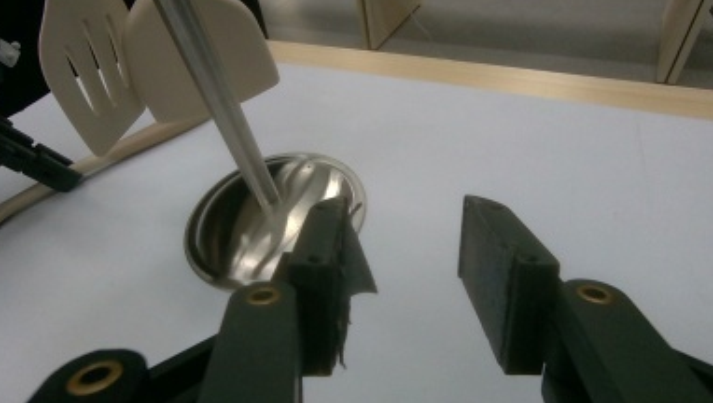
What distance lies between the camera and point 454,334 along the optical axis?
0.792ft

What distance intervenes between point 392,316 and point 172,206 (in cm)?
22.1

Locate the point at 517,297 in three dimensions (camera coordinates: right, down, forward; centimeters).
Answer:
(2.9, 1.7, 7.1)

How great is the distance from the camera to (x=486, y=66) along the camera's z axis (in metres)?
0.476

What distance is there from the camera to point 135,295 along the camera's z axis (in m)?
0.297

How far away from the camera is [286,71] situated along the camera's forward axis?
0.496 metres

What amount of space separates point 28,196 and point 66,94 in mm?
224

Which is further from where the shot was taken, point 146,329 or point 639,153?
point 639,153

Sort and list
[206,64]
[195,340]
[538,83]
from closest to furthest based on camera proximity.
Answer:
[206,64]
[195,340]
[538,83]

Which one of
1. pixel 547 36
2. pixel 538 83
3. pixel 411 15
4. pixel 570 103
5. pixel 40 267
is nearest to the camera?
pixel 40 267

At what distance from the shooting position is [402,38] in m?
1.890

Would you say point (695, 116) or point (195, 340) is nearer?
point (195, 340)

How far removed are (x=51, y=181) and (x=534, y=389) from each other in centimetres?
42.0

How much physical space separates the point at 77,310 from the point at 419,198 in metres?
0.265

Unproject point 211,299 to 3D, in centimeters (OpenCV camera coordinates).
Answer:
(-10.1, 6.8, 28.6)

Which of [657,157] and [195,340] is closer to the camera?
[195,340]

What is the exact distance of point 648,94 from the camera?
39.5 centimetres

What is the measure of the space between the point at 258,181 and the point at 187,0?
12.8 centimetres

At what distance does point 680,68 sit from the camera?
1.335m

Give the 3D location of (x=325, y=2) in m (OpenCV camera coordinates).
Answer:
(-0.164, -1.070, 2.182)

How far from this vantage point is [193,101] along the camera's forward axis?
0.281 meters

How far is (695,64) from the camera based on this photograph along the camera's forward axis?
1.411 m
